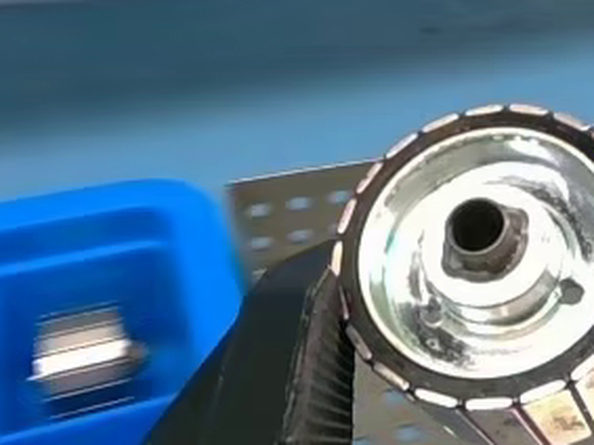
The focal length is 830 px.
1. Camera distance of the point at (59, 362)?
23.1 centimetres.
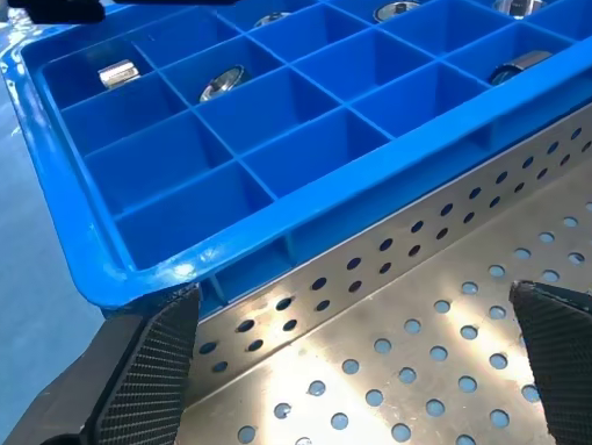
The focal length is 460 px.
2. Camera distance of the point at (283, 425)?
16.4 centimetres.
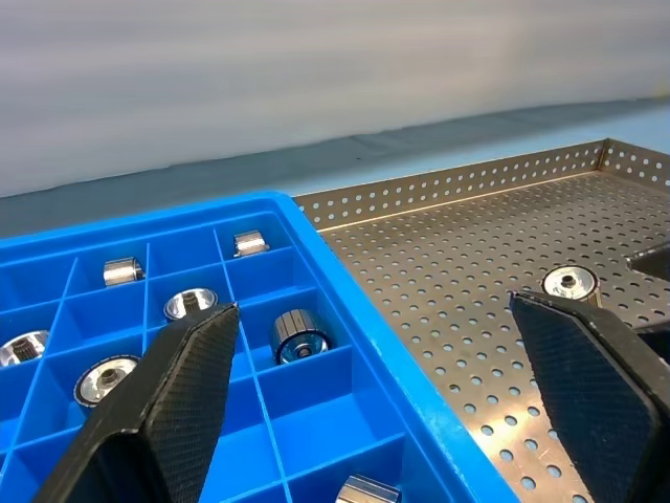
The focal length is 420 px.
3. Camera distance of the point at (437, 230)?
40.9 centimetres.
